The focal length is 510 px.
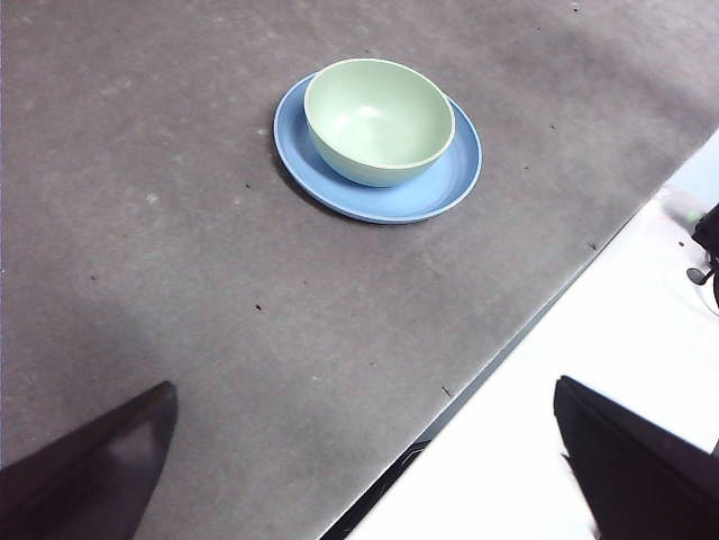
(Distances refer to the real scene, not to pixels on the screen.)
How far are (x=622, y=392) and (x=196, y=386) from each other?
332 mm

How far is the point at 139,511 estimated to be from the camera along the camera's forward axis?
10.7cm

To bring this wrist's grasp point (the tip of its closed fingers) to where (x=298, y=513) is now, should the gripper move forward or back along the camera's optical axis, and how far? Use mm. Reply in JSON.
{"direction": "forward", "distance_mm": 203}

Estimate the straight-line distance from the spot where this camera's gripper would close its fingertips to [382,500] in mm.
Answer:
248

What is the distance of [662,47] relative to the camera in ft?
2.350

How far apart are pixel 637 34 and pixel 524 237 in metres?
0.448

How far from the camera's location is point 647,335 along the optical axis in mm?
448

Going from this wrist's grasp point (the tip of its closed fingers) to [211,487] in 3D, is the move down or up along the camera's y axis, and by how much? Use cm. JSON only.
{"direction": "down", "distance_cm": 10.9}

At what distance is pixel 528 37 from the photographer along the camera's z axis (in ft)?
2.205

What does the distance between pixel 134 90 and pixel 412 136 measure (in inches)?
10.80

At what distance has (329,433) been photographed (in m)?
0.356

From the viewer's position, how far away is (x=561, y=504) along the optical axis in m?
0.358

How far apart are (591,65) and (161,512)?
680 millimetres

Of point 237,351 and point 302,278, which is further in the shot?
point 302,278

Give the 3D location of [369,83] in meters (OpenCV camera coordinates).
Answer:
(0.001, -0.185, 0.506)

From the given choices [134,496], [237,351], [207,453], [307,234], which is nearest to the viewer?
[134,496]

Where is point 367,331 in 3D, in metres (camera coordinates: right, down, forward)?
(0.000, 0.048, 0.404)

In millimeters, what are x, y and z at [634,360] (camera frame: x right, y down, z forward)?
(224, 76, 432)

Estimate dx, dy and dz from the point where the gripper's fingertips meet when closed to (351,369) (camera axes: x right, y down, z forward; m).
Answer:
(-0.014, 0.045, 0.261)

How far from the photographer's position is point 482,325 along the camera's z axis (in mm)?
425

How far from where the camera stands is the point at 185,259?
16.13 inches

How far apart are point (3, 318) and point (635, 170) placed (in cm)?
60.9

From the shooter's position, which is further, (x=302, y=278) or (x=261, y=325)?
(x=302, y=278)

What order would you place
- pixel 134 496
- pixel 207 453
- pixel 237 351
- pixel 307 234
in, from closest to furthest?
1. pixel 134 496
2. pixel 207 453
3. pixel 237 351
4. pixel 307 234

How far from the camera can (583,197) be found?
1.743ft

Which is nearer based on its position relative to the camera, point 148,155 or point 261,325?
point 261,325

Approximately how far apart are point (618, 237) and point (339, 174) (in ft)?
0.923
